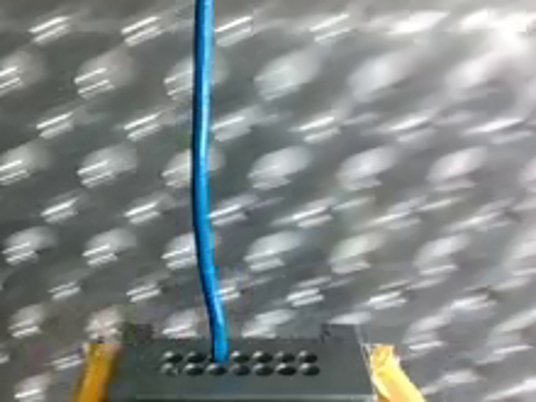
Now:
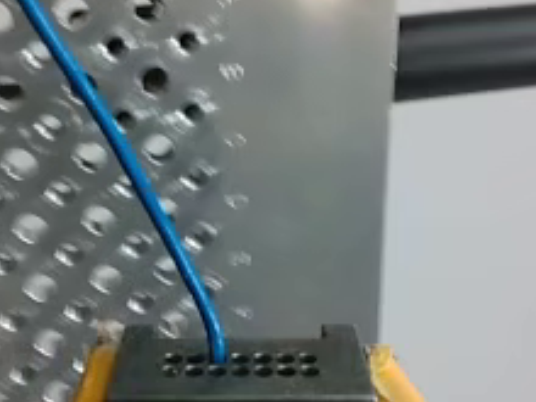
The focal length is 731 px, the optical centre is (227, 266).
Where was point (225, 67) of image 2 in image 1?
out of view
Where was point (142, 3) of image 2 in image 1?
out of view
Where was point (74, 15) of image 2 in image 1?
out of view
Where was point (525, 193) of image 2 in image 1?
out of view
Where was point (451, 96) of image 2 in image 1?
out of view
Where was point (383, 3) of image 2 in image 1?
out of view
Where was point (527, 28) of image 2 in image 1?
out of view
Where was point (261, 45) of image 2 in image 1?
out of view
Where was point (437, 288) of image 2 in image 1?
out of view
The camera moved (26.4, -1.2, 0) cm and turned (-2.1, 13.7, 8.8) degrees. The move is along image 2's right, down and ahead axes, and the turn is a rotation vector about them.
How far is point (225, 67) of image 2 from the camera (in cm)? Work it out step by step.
Same point in image 1: out of view, so can't triangulate
Depth by eye: about 20.9 cm
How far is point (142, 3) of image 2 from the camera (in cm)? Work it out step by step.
Same point in image 1: out of view, so can't triangulate
Depth by eye: about 19.8 cm
